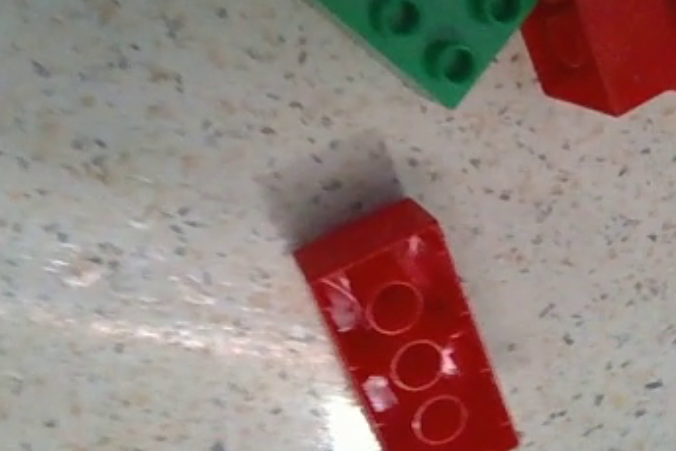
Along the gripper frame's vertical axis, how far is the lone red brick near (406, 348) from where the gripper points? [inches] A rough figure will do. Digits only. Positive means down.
2

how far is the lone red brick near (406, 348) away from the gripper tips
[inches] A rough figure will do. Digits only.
3

